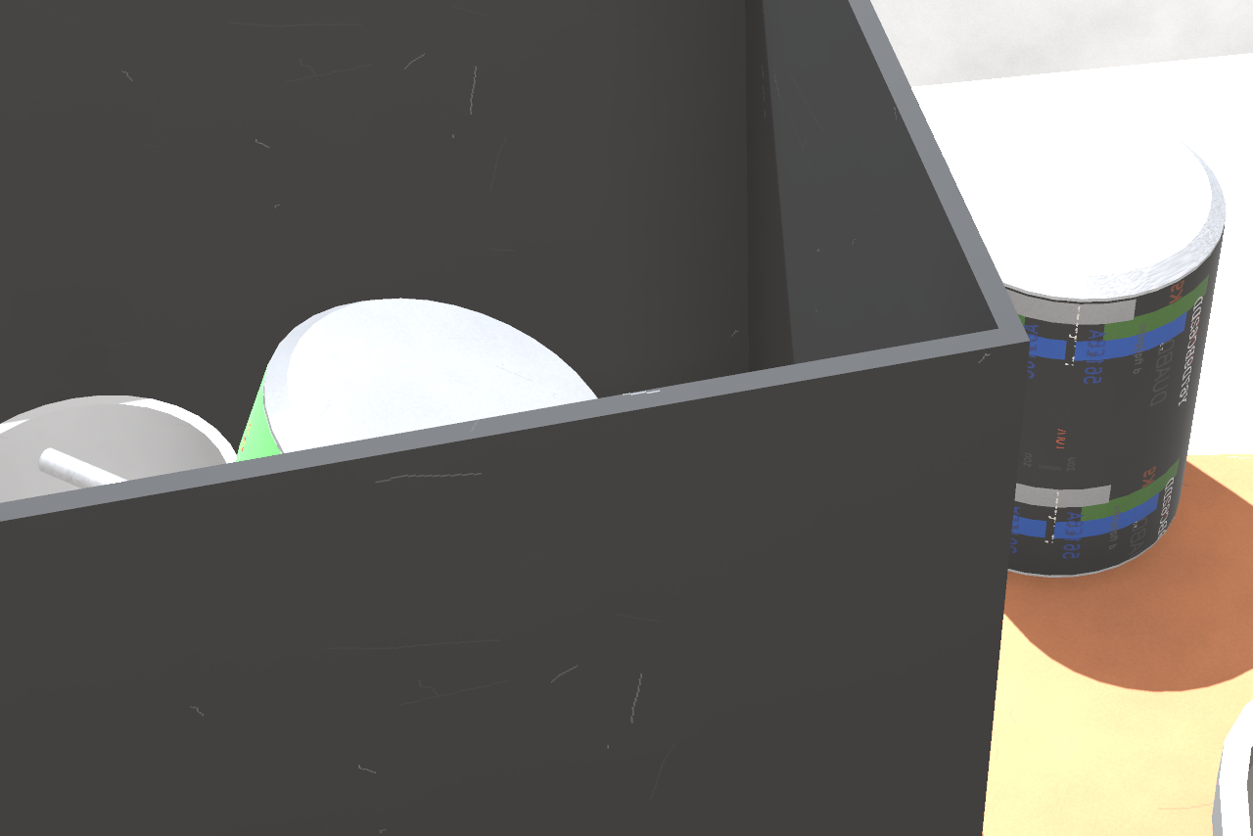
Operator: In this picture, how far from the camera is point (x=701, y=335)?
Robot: Depth: 700 mm.
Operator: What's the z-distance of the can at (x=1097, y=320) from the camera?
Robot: Around 622 mm.
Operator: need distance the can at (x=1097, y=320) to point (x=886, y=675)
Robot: approx 156 mm
